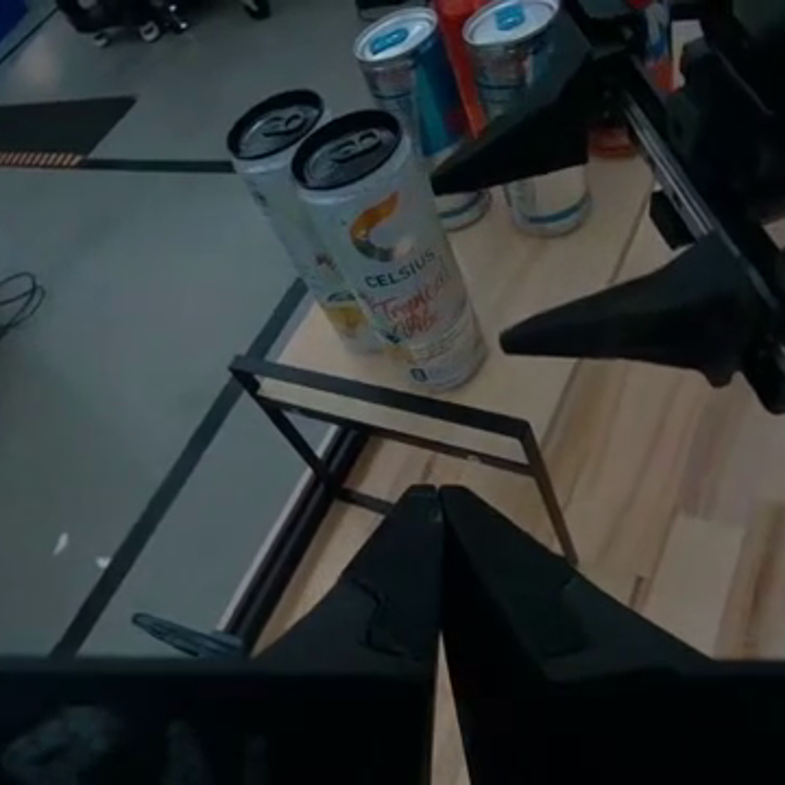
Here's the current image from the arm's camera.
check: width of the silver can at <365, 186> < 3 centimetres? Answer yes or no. No
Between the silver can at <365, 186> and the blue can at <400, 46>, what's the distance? 14.3 centimetres
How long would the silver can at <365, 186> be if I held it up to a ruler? 15.9 centimetres
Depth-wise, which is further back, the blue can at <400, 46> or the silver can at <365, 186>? The blue can
